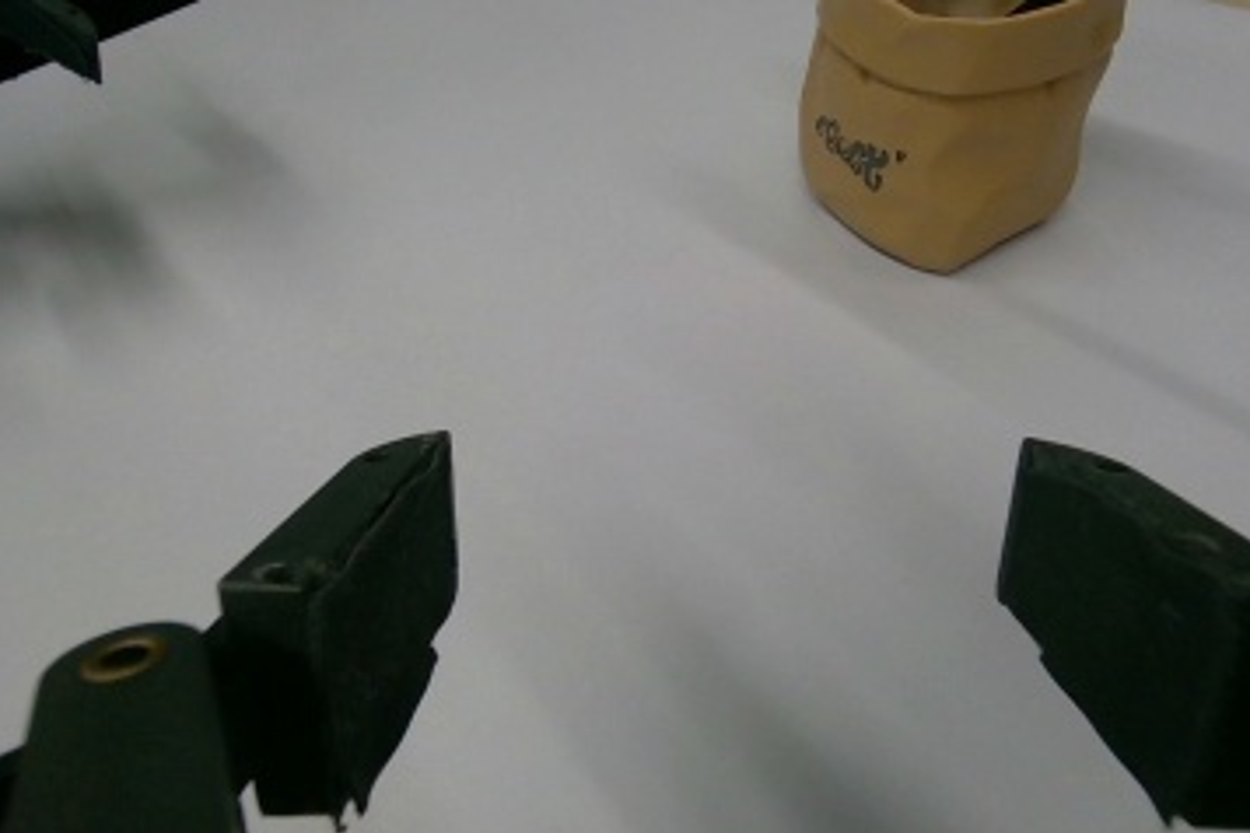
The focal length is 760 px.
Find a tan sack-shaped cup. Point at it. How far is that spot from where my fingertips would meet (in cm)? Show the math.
Where the fingertips would meet: pixel (713, 478), depth ≈ 11.2 cm
Tan sack-shaped cup: pixel (950, 82), depth ≈ 18.0 cm
Forward = object depth - fingertip depth = 18.0 - 11.2 = 6.8 cm
Right of the fingertips ≈ 6.2 cm
Down from the fingertips ≈ -8.9 cm
Total distance = sqrt(forward^2 + right^2 + down^2) = sqrt(6.8^2 + 6.2^2 + (-8.9)^2) = 12.8 cm
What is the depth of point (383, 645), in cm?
7.6
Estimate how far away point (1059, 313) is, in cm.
20.9
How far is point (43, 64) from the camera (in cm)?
50.8
